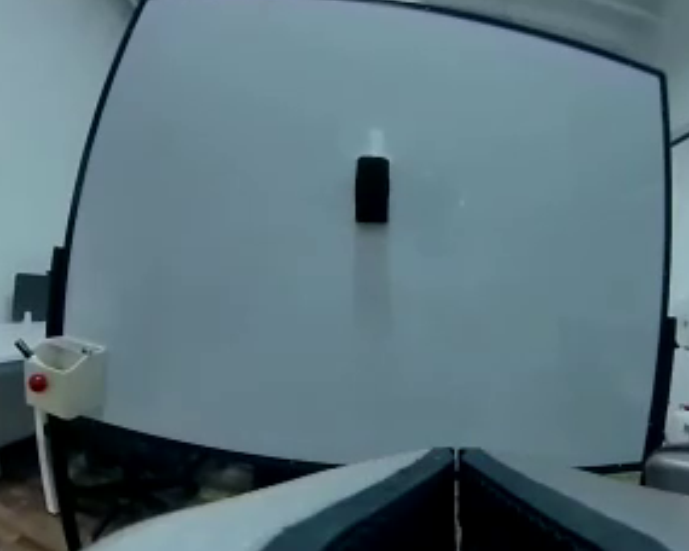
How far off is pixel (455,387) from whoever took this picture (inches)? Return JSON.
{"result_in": 22.6}
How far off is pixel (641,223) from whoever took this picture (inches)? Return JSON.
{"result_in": 21.4}
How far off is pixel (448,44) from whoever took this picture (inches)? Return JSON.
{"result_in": 23.7}
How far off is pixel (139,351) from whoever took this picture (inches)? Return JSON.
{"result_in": 25.1}
